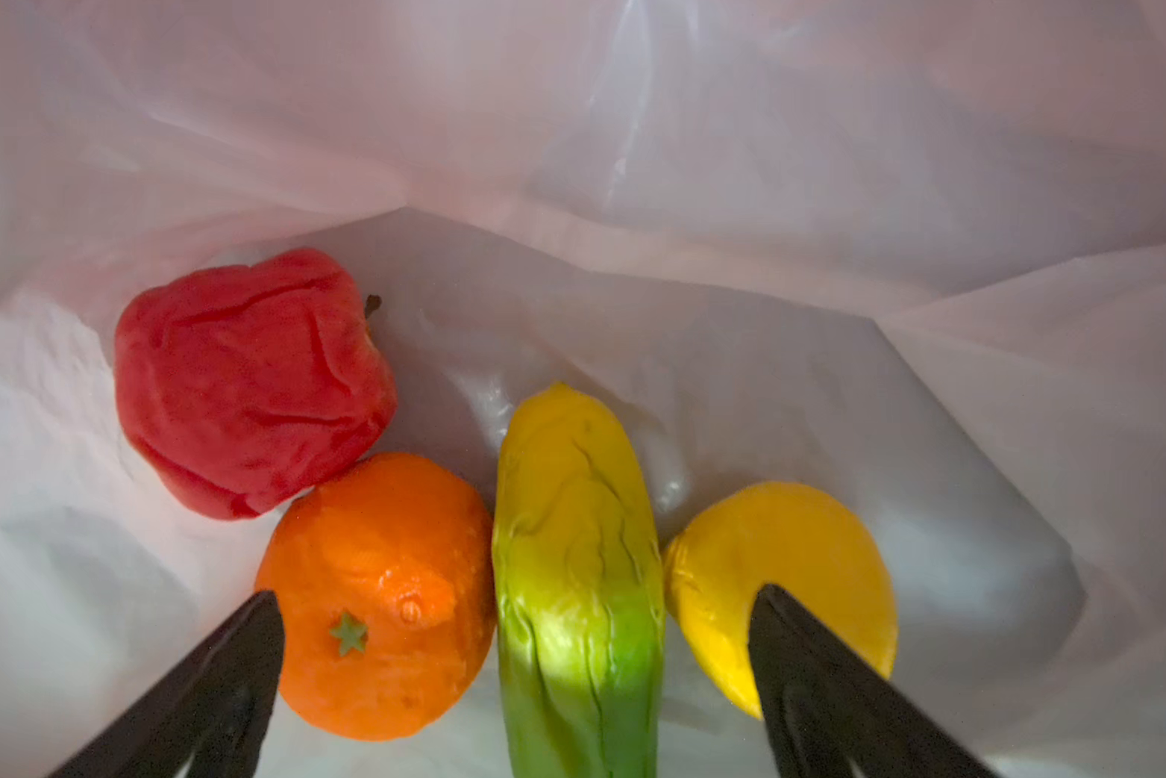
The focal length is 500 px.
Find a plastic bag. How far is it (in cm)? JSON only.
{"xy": [799, 166], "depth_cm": 16.1}
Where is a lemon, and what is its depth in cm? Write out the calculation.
Location: (779, 536)
Opposite edges: (679, 626), (882, 561)
Span in the image = sqrt((882 - 679)^2 + (626 - 561)^2) = 213 px
Physical span: about 5.3 cm
Distance = focal length * physical span / span in the image = 500 * 5.3 / 213 = 12.4 cm
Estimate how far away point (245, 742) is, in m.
0.083
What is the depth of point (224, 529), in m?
0.198
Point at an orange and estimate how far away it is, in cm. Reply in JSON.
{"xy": [377, 570], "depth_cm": 12.2}
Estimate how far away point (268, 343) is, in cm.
13.4
